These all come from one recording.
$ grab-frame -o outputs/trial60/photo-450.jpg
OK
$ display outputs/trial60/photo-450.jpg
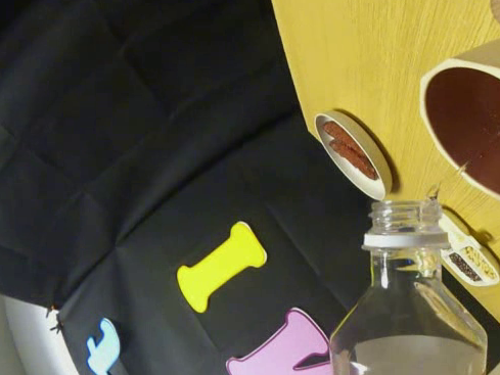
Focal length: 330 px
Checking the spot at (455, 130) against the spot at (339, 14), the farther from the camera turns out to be the spot at (339, 14).
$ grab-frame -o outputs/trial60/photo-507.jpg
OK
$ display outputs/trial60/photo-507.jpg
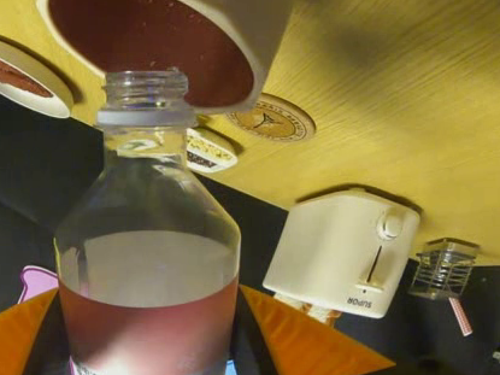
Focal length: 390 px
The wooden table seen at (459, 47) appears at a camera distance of 0.203 metres.
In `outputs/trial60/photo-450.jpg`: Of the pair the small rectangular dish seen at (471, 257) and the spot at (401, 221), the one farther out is the small rectangular dish seen at (471, 257).
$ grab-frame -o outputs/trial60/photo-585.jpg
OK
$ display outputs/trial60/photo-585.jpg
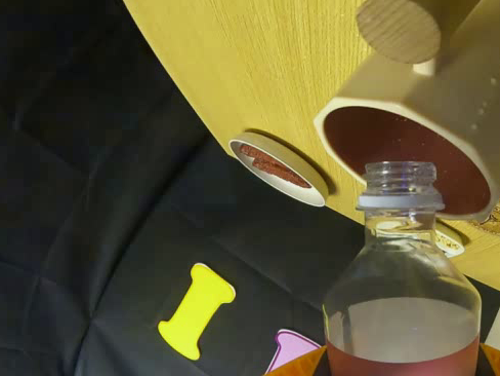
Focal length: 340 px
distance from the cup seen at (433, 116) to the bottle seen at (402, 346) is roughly 0.083 metres
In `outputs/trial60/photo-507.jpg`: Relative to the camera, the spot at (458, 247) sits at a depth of 0.568 metres.
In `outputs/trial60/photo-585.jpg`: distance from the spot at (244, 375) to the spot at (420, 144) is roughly 0.853 metres
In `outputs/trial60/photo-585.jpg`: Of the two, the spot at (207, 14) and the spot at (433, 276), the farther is the spot at (207, 14).
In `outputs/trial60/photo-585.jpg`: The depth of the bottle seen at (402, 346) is 0.086 metres.
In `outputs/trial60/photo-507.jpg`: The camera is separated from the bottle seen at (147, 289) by 0.104 metres.
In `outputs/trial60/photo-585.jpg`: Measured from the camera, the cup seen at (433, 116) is 0.086 metres away.
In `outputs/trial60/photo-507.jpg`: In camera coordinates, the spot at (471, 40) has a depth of 0.192 metres.
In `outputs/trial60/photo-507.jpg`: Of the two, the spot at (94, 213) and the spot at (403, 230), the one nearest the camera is the spot at (94, 213).
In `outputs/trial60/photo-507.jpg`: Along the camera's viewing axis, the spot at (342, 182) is 0.486 metres out.
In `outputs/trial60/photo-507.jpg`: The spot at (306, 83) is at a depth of 0.306 metres.
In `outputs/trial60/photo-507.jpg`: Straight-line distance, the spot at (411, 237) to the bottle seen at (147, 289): 0.434 metres.
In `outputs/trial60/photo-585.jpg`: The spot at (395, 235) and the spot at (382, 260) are 0.011 metres apart.
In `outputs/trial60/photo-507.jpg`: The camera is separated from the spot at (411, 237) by 0.468 metres.
